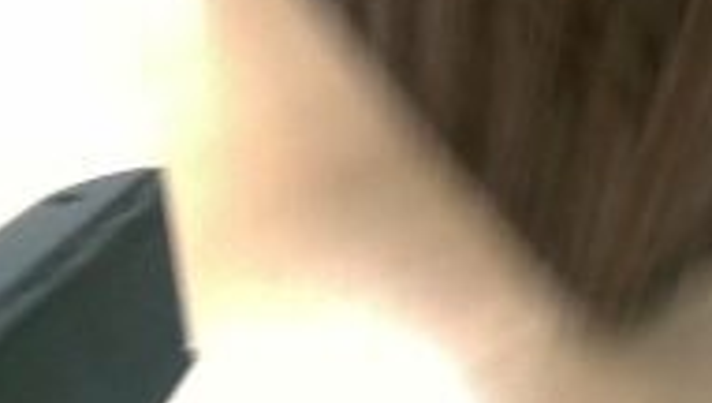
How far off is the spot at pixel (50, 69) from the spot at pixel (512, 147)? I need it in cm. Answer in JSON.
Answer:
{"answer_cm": 11.8}
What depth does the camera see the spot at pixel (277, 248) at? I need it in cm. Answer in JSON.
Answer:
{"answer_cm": 18.1}
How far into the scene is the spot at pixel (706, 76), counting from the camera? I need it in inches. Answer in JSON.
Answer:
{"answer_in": 4.4}
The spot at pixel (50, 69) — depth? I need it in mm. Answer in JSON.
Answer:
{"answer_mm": 213}
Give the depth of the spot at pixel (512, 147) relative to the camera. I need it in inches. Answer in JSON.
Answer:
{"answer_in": 6.4}
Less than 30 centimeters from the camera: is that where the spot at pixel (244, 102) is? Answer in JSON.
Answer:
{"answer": true}
